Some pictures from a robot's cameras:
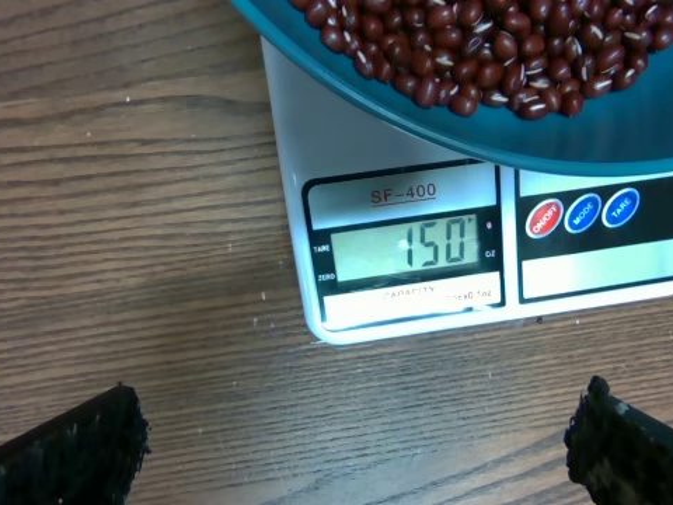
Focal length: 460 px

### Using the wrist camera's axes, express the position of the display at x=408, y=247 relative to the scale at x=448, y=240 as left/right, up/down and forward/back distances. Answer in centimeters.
Left: 1.4 cm; down: 0.3 cm; back: 0.1 cm

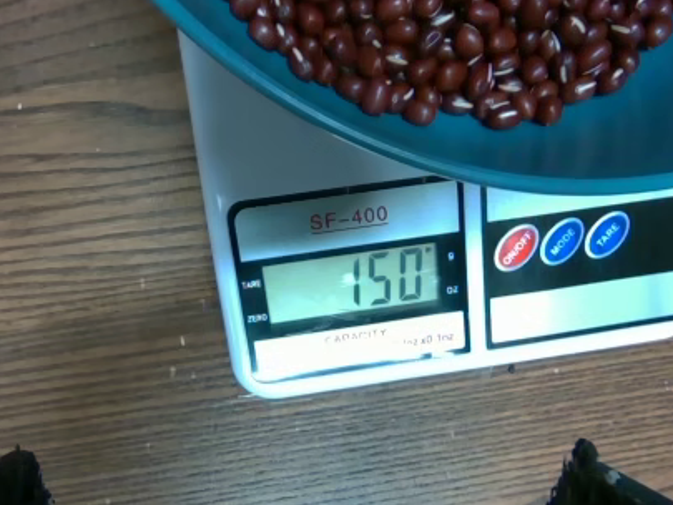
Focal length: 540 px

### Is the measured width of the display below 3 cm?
Yes

